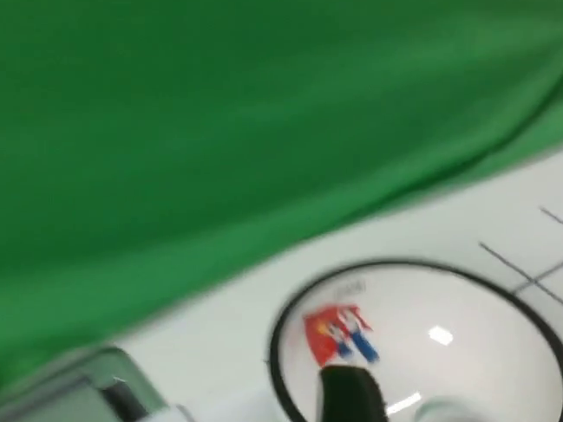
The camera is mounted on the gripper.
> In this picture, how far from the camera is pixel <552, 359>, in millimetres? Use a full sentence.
Along the camera's viewing axis, pixel <552, 359> is 312 millimetres out.
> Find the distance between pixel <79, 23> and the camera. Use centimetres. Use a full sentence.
The distance from the camera to pixel <79, 23> is 28.2 centimetres.
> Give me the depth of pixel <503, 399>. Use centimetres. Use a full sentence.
Pixel <503, 399> has a depth from the camera of 31.7 centimetres.
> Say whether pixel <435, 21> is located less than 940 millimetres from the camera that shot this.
Yes.
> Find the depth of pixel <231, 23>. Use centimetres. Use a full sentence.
From the lens, pixel <231, 23> is about 32.9 centimetres away.
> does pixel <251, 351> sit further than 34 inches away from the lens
No.
